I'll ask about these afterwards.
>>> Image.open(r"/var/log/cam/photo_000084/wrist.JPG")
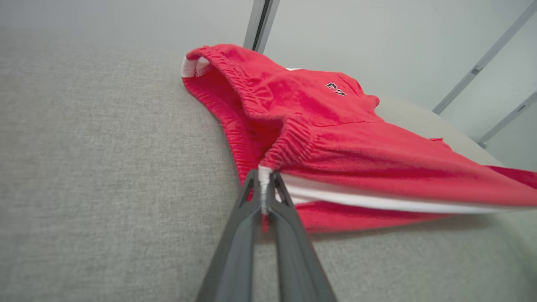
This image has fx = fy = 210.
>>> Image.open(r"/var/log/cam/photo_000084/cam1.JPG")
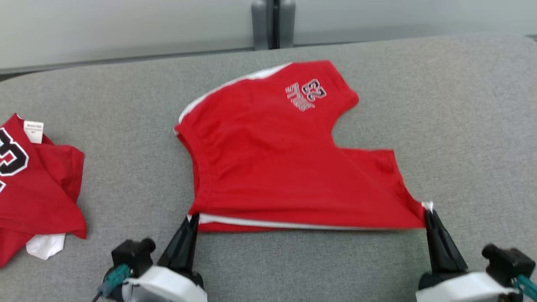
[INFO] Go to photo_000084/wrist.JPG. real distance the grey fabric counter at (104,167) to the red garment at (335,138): 14.4cm.
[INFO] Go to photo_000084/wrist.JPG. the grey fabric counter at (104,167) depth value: 12.4cm.
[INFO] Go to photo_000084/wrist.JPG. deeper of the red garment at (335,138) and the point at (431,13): The point at (431,13).
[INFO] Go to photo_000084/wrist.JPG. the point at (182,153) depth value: 15.0cm.
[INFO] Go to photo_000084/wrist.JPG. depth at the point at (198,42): 57.9cm.
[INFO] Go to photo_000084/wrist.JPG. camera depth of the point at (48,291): 8.0cm.
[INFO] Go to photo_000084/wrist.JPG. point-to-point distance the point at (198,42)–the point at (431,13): 79.0cm.
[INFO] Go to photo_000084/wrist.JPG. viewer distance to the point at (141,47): 26.2cm.
